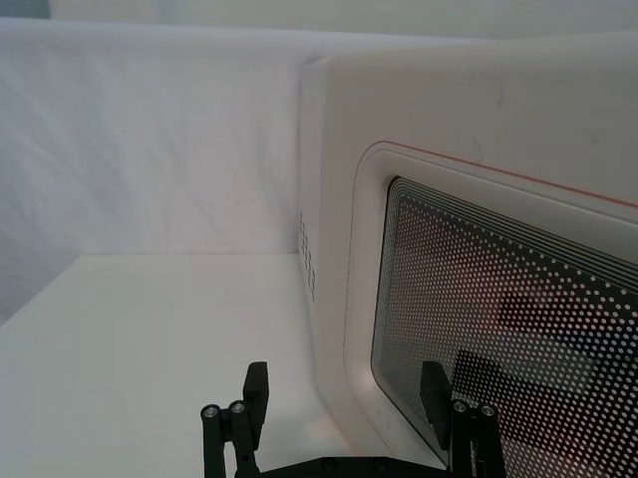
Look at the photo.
Input: Is the white table seen at column 150, row 349 more in the foreground than the surface at column 98, row 257?
a) No
b) Yes
Output: b
Input: Give me the range from the camera to the surface at column 245, row 129.
a) 1852 mm
b) 502 mm
c) 964 mm
Output: b
Input: What's the depth to the surface at column 23, row 25?
a) 214 mm
b) 106 mm
c) 53 mm
d) 432 mm
Output: d
Input: Compute the depth of the surface at column 132, row 313 in camera coordinates.
a) 844 mm
b) 420 mm
c) 1698 mm
Output: b
Input: Looking at this photo, is the surface at column 287, row 402 farther from the camera than the surface at column 439, row 398?
a) Yes
b) No
Output: a
Input: Estimate the distance between the camera and the surface at column 284, row 243.
a) 368 mm
b) 574 mm
c) 896 mm
d) 235 mm
Output: b
